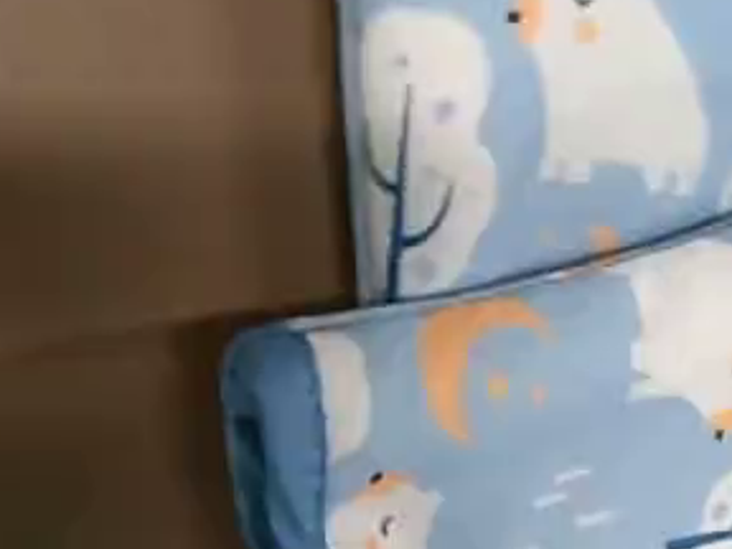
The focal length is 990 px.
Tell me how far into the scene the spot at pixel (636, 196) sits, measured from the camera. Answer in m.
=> Roughly 0.185 m.
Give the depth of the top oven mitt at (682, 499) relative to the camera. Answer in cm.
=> The depth is 18.1 cm.
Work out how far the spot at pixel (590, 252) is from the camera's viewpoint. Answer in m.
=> Depth: 0.183 m.
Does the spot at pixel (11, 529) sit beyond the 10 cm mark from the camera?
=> yes
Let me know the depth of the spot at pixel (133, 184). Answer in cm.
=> Close to 16.2 cm.
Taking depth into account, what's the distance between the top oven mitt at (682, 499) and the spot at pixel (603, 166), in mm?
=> My estimate is 65 mm.
